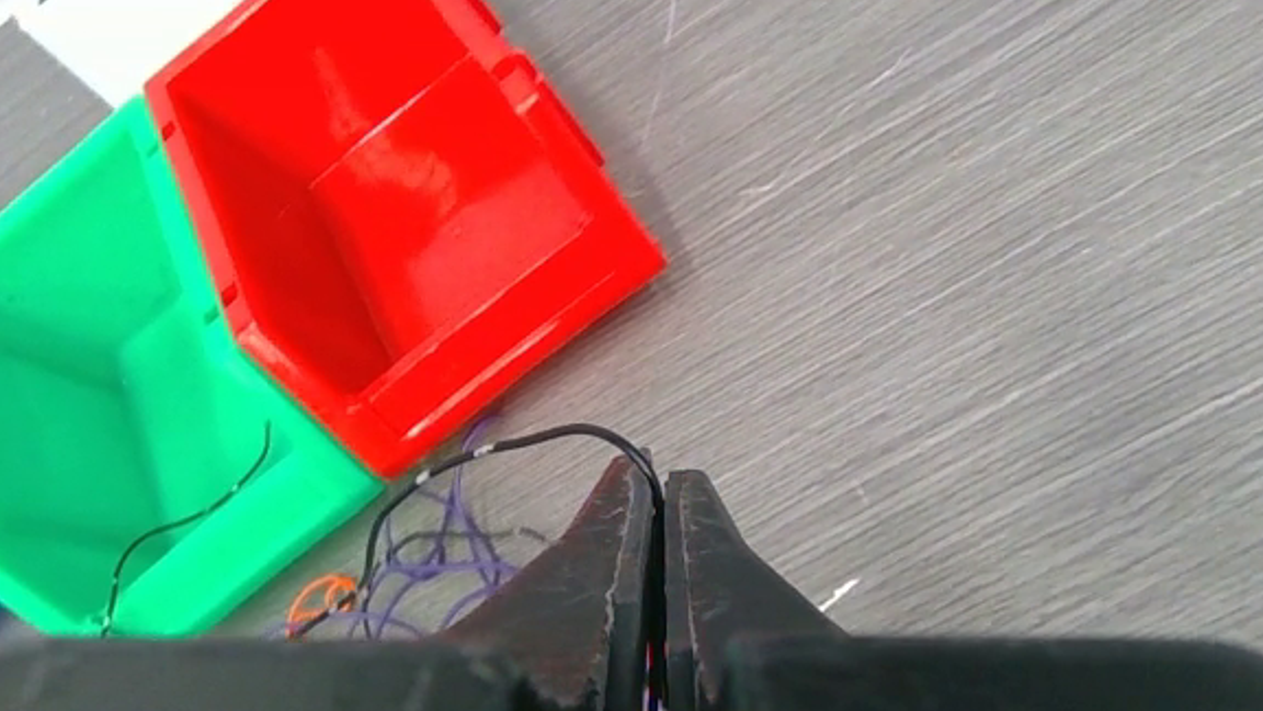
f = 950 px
Would panning the wrist camera slightly left bring the red bin at <422, 235> nearer the image centre?
yes
If you had to point to where the bright green plastic bin at <112, 411> isn't, would you point left or right of centre?
right
